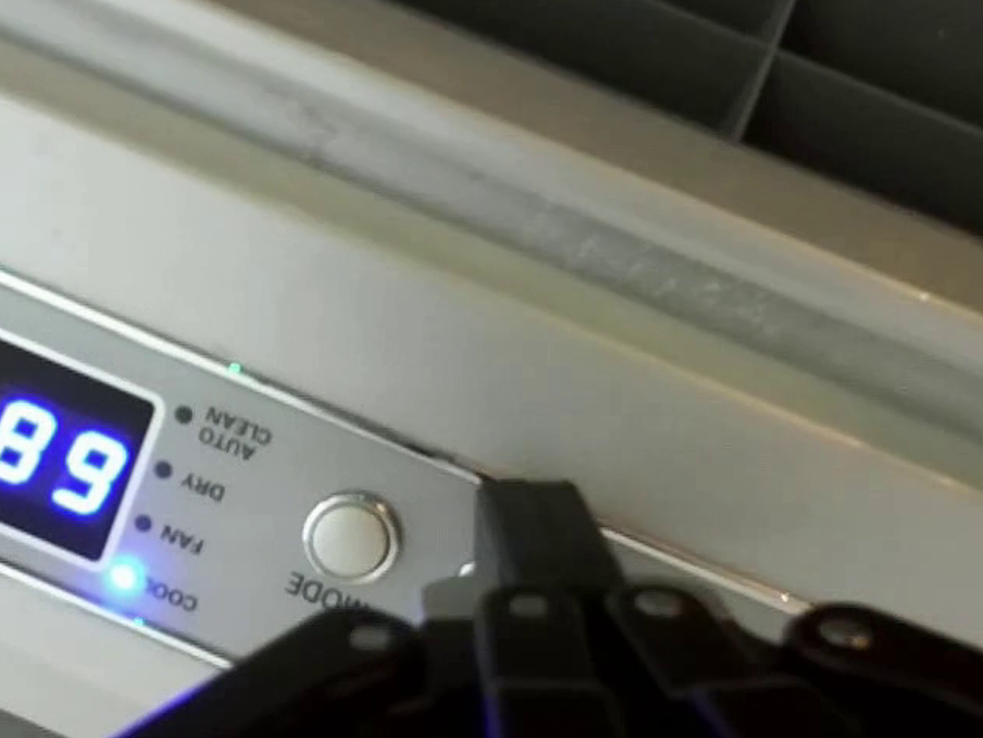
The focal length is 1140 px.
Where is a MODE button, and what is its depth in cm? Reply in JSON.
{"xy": [349, 538], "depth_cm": 18.4}
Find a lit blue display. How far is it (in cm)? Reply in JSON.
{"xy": [24, 433], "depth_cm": 18.7}
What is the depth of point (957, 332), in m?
0.176
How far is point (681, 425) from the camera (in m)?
0.176
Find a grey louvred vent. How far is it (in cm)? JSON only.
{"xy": [774, 48], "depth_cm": 21.8}
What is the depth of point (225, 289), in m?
0.179
